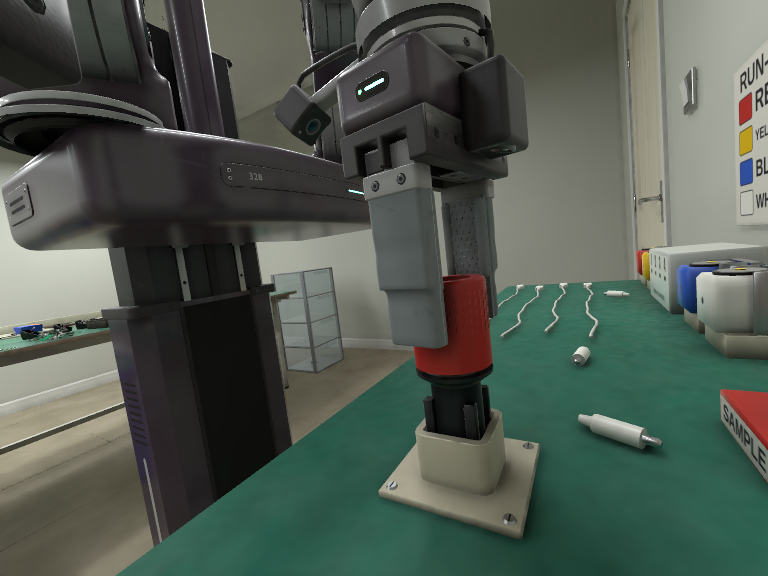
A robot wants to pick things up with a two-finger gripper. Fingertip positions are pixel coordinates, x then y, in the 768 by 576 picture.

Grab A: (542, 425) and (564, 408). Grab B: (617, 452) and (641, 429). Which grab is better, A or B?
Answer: B

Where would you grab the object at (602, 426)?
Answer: [[588, 452], [615, 416]]

